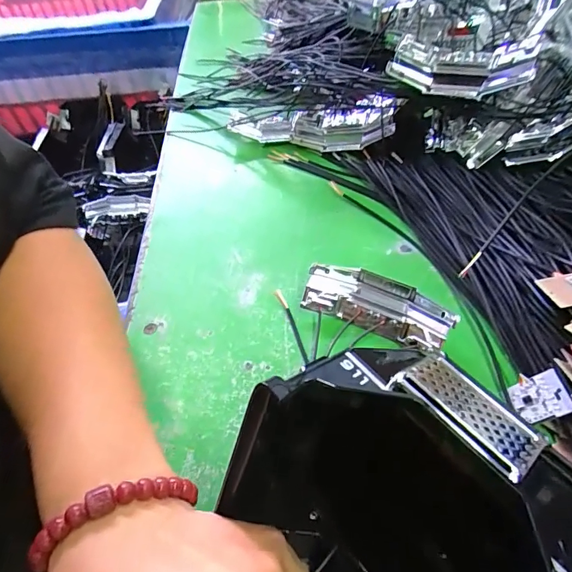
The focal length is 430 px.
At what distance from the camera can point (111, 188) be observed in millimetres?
624

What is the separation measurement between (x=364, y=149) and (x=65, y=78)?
681mm

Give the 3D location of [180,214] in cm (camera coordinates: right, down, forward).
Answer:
(-9.6, -6.5, 39.3)

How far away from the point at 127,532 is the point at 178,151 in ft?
1.234

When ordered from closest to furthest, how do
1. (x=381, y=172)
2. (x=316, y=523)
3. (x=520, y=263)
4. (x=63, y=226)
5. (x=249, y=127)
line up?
(x=316, y=523) → (x=63, y=226) → (x=520, y=263) → (x=381, y=172) → (x=249, y=127)

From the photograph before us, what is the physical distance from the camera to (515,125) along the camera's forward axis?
1.131ft

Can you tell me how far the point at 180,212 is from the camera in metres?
0.394

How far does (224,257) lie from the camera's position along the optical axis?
0.356 metres

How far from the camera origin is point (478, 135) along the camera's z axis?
1.143 feet

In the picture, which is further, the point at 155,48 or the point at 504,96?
the point at 155,48

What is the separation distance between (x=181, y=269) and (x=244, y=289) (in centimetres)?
6.1

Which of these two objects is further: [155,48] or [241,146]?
[155,48]

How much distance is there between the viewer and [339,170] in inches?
16.18

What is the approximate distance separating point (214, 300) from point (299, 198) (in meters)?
0.134

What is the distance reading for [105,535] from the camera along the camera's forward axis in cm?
16.0

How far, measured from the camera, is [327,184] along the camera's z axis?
0.400m

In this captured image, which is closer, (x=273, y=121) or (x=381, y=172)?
(x=381, y=172)

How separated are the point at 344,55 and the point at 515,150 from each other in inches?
7.44

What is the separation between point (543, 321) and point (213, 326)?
0.215 m

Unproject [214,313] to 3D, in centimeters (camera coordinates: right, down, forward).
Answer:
(-5.2, 2.0, 31.3)

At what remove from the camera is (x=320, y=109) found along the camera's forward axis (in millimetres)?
422

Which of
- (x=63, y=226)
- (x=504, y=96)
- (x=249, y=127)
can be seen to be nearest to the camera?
(x=63, y=226)

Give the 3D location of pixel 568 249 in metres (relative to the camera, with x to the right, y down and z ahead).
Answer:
(0.184, -0.024, 0.282)
